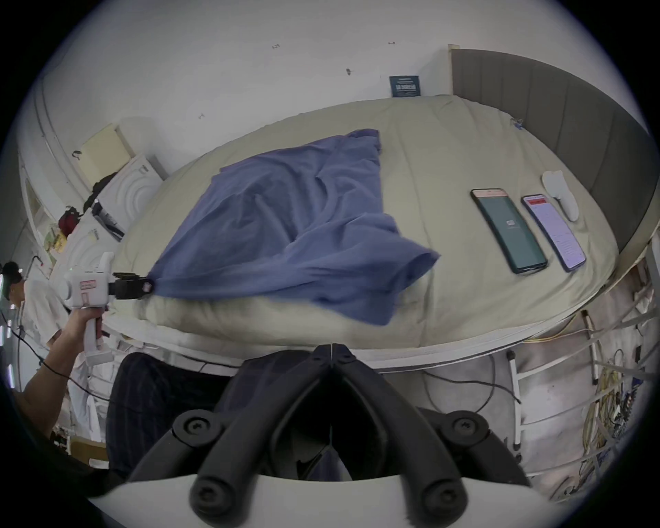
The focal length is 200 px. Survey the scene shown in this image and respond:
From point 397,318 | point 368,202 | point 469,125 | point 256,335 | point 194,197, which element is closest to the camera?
point 397,318

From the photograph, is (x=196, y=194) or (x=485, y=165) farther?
(x=196, y=194)

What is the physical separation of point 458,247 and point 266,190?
0.378 metres

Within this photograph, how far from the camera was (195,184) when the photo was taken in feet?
2.085

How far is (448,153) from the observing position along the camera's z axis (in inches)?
13.22

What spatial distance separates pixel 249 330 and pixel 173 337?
235mm

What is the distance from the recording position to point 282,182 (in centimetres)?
39.0

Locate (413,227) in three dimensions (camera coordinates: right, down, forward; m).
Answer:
(0.118, -0.052, 0.257)

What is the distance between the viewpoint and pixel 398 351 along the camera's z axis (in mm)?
211

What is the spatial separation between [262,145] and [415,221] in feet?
2.193

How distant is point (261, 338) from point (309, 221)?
7.42 inches

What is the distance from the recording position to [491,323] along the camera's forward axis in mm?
170

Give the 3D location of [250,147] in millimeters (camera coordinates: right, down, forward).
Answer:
(-328, -480, 672)

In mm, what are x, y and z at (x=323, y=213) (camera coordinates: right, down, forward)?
(-10, -79, 296)

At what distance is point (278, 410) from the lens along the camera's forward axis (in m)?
0.053

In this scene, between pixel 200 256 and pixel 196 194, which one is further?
pixel 196 194

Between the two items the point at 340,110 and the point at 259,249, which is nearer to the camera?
the point at 259,249

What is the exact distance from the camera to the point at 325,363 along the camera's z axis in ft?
0.281

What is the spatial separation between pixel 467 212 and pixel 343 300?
233 mm

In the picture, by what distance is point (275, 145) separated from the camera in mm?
595

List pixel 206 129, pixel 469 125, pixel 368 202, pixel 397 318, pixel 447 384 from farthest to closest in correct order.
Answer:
pixel 206 129 → pixel 447 384 → pixel 469 125 → pixel 368 202 → pixel 397 318

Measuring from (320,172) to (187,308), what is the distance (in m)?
0.353

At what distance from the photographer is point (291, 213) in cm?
32.7
